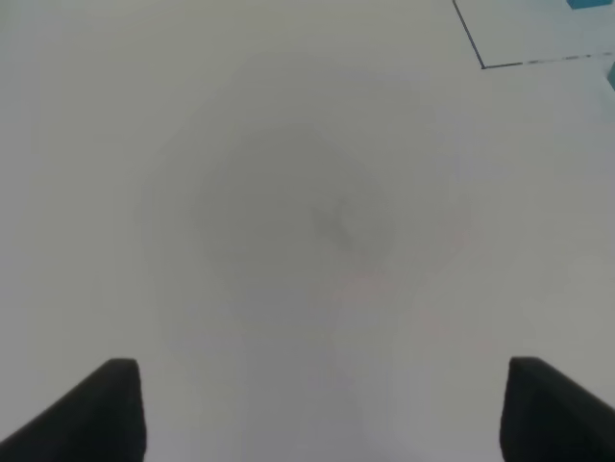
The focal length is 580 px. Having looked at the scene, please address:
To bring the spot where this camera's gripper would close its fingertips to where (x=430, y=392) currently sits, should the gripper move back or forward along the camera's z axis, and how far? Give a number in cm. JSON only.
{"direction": "forward", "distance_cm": 23.4}

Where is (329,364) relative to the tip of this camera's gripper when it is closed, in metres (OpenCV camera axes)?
(0.007, 0.051, 0.242)

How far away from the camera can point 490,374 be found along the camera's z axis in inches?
14.36

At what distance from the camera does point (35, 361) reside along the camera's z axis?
1.187 ft

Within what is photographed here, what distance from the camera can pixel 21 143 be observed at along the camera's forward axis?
0.464 meters

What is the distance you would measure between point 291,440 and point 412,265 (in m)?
0.145

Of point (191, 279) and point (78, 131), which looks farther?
point (78, 131)

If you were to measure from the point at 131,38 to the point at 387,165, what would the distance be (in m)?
0.271

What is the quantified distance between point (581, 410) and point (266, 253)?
0.324 meters

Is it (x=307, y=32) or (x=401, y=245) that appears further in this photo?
(x=307, y=32)

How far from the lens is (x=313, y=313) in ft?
1.266

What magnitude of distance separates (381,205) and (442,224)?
0.155 ft

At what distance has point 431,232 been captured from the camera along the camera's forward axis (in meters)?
0.425

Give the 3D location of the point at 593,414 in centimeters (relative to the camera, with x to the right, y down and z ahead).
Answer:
(4.6, 2.9, 9.7)

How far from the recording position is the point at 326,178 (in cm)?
45.1

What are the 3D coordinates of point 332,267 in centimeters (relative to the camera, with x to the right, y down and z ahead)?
(1.3, 2.3, 40.6)

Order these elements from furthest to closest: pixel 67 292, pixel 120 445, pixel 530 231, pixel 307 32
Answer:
pixel 307 32, pixel 530 231, pixel 67 292, pixel 120 445

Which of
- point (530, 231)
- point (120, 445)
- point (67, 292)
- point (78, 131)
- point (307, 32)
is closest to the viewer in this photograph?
point (120, 445)

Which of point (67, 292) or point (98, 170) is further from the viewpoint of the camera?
point (98, 170)

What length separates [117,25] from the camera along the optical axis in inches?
21.69

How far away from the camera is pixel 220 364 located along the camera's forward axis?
36.5 centimetres

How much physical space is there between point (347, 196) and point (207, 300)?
0.433ft

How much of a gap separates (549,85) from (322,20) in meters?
0.216

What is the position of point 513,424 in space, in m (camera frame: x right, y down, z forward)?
(0.040, 0.038, 0.118)

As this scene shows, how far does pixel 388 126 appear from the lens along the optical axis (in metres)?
0.484

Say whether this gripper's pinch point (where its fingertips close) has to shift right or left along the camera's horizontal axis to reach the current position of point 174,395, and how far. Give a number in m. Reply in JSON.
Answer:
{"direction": "left", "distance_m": 0.087}

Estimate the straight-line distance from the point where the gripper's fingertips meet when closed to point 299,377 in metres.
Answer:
0.244
